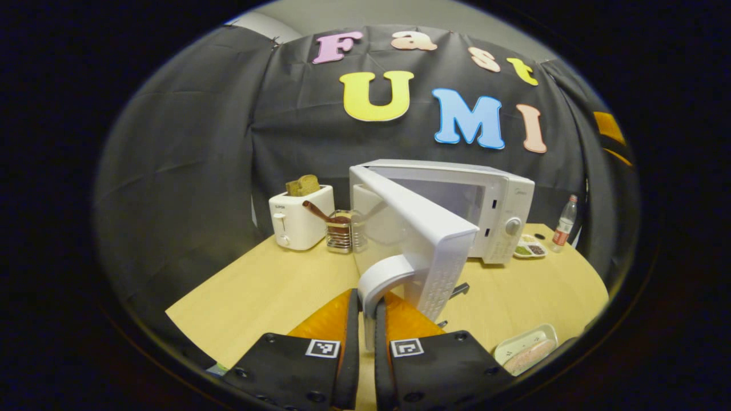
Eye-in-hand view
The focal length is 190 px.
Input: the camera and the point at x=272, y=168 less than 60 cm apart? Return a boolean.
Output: false
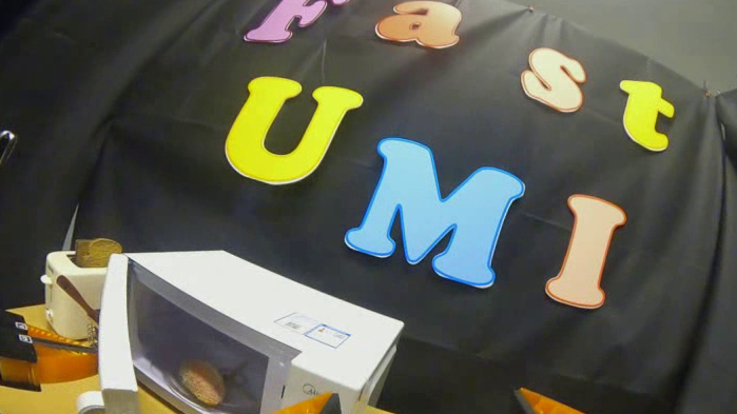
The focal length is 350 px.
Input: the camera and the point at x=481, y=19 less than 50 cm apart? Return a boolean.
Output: false
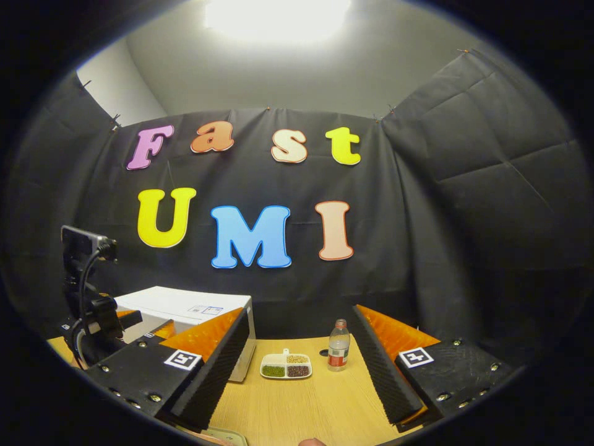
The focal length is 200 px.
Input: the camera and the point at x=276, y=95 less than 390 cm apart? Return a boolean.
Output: true
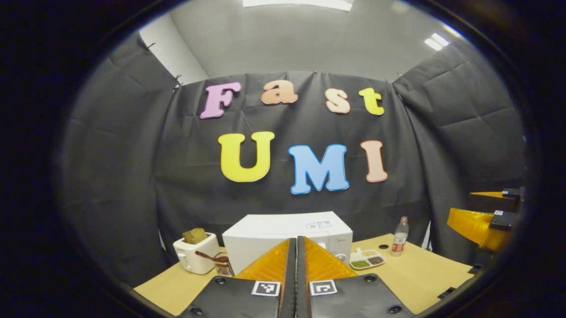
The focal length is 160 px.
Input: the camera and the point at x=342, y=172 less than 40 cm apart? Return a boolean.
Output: false
